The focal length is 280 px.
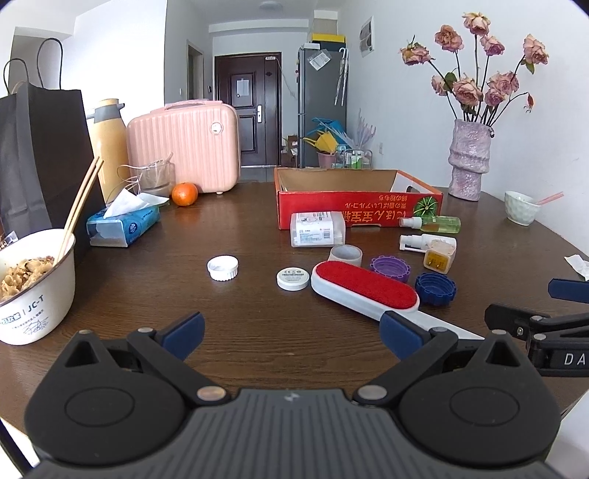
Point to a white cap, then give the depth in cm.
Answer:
(222,268), 34.9 cm

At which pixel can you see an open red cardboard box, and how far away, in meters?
(353, 208), 0.478 meters

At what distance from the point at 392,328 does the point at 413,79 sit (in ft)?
5.65

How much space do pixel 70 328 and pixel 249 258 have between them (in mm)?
273

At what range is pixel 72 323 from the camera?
24.9 cm

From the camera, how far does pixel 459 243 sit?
1.465 feet

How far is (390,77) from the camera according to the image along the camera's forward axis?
1639 millimetres

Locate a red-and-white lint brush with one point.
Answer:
[364,287]

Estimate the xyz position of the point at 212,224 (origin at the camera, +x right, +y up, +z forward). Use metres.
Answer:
(-0.155, 0.041, 0.517)

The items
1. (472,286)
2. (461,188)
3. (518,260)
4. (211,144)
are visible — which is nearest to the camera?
(472,286)

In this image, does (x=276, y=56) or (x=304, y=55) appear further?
(x=276, y=56)

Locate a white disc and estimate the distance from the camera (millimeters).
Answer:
(292, 279), 337 millimeters

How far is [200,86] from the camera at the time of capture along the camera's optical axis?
3535mm

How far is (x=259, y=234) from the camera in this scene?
475 millimetres

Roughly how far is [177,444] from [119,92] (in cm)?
330.1

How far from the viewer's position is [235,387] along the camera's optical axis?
0.674ft

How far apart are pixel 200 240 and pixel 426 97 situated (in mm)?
1420

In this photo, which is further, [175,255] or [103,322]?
[175,255]

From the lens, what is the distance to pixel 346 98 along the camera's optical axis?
2.85 meters

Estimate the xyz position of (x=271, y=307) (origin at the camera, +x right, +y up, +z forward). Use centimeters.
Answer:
(-2.5, -6.9, 30.3)

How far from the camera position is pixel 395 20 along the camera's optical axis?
52.45 inches
